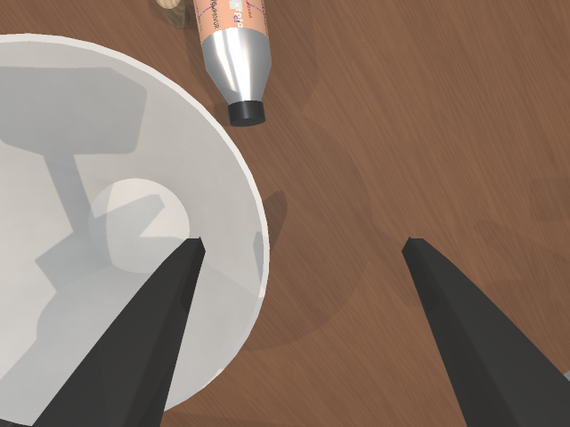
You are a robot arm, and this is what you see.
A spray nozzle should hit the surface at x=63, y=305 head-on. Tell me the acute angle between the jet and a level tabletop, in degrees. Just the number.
41
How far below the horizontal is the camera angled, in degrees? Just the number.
80
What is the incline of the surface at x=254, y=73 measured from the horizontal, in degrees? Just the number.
41
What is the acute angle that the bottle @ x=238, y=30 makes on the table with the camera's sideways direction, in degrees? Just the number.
82
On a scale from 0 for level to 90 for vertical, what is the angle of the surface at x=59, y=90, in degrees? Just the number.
50
